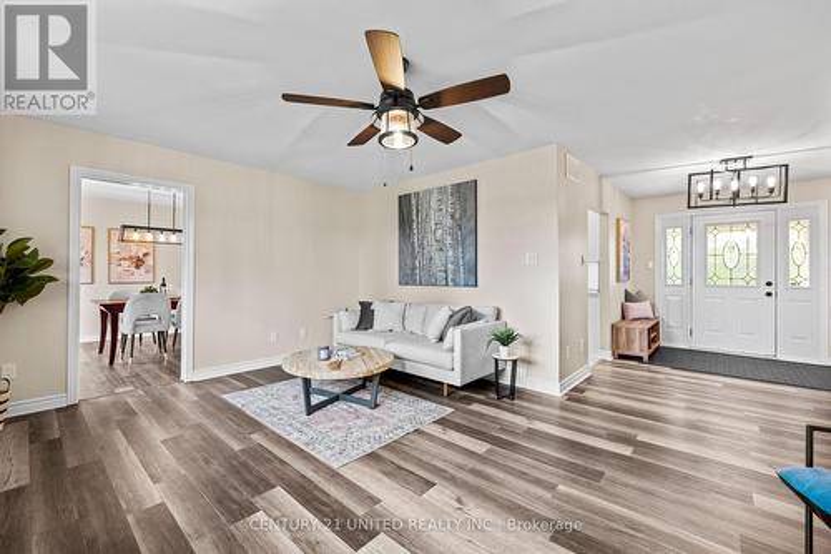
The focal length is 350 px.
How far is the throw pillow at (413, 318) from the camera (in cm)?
450.4
